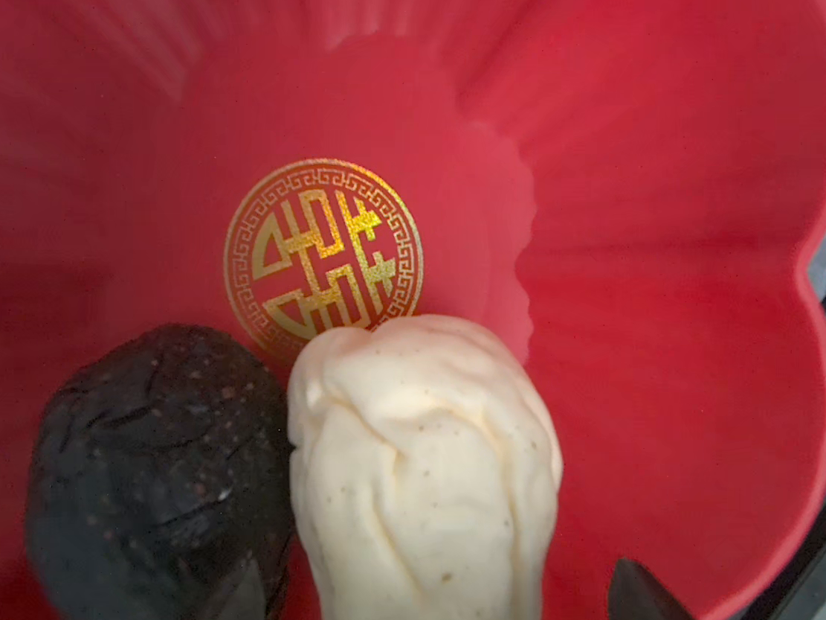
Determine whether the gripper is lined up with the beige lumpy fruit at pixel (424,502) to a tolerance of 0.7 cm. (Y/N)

N

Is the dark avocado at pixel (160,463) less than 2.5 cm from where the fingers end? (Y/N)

N

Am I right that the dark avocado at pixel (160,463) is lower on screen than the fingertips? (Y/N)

N

